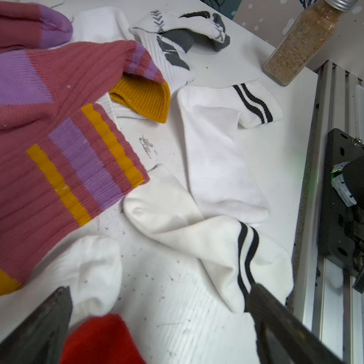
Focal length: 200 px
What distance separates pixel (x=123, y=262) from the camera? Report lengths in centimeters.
Around 15.8 centimeters.
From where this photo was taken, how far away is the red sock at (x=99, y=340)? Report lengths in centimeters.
Around 12.4 centimeters.
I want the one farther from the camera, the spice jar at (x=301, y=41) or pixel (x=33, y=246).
The spice jar at (x=301, y=41).
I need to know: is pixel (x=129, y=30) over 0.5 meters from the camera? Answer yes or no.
No.
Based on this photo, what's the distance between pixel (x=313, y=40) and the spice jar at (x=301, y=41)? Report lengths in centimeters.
Around 1.4 centimeters.
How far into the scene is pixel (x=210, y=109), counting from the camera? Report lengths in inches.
Around 9.7 inches.
